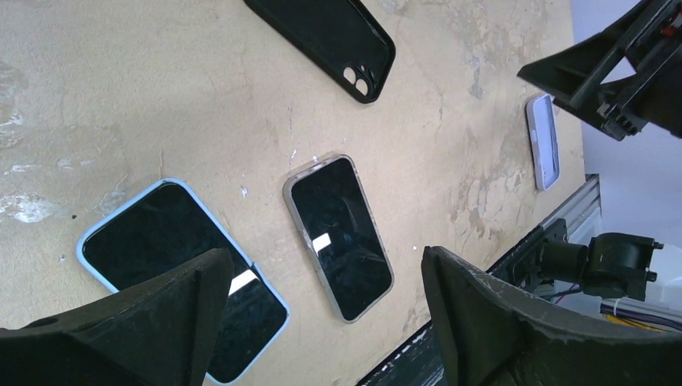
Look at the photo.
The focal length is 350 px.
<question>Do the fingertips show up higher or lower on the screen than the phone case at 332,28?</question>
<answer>Lower.</answer>
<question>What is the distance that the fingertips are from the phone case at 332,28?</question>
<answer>Around 23.7 centimetres.</answer>
